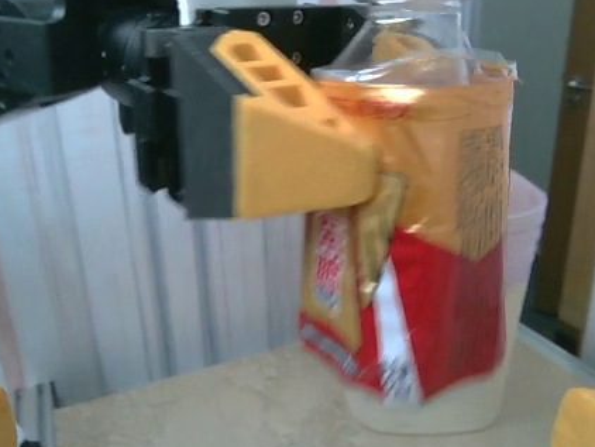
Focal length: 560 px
Question: Point 340,277 — depth? No need to be exact.
Answer: 0.16 meters.

Question: Find the depth of point 336,306. No need to be exact.
Answer: 0.16 meters.

Question: Find the real distance, not the image one, between point 141,103 and point 336,306. No need to be exact.
Answer: 0.09 meters.

Question: I'm wondering how far point 415,124 is from point 250,138. No need to be exact.
Answer: 0.04 meters.

Question: So how much further back is point 141,103 than point 250,138, then? No need to be exact.
Answer: 0.04 meters.

Question: If you measured straight from point 279,116 to point 340,277 with a ruler, what would you get? No need to be exact.
Answer: 0.05 meters.

Question: Which object lies further away from the lens, point 175,425 or point 279,116?
Answer: Point 175,425.

